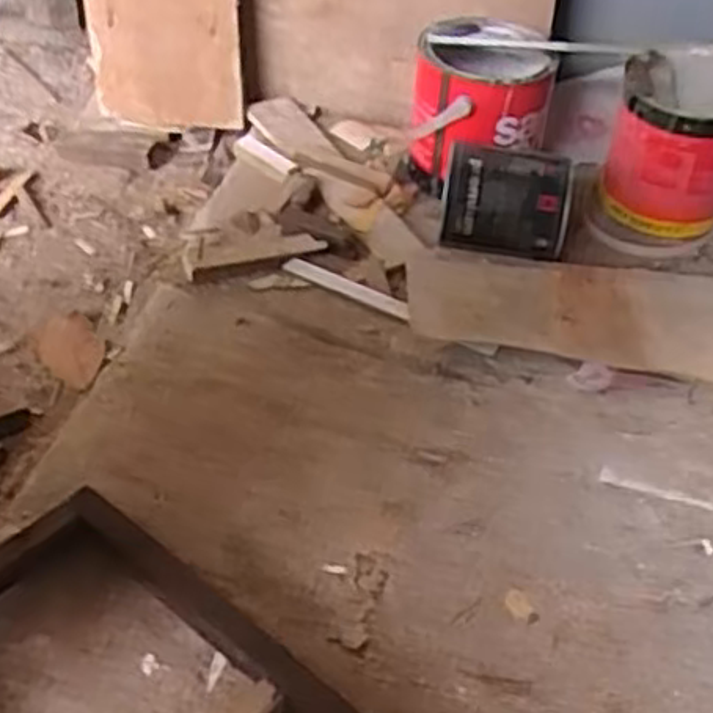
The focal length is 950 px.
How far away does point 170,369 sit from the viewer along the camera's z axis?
865 mm

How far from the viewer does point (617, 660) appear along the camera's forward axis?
2.183 feet

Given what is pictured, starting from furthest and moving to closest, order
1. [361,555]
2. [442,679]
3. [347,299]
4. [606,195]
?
[606,195], [347,299], [361,555], [442,679]

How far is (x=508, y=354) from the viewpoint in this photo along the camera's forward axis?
2.894 ft

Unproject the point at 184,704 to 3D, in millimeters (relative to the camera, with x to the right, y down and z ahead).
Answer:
(-113, 231, 632)

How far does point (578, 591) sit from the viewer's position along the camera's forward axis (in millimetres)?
703

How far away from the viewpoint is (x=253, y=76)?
1.157 meters

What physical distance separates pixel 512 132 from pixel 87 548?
0.610 metres

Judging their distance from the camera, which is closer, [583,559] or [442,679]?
[442,679]

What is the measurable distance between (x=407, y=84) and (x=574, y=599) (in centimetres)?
68.2

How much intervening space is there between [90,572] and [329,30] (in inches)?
29.37

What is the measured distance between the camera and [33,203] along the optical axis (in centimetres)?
108.9

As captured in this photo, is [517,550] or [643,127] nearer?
[517,550]

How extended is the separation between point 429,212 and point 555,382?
284 mm

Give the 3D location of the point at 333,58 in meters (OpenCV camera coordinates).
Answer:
(-0.027, -0.365, 1.184)

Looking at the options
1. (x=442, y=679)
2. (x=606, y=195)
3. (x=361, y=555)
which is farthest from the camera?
(x=606, y=195)

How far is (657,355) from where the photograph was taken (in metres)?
0.877

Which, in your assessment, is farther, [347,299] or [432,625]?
[347,299]

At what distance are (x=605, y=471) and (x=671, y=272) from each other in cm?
30.0

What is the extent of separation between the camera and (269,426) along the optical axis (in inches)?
32.18

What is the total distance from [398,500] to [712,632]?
26.1cm

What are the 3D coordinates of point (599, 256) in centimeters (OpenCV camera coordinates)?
(26.5, -10.9, 102.3)

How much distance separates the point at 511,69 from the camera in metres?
1.061
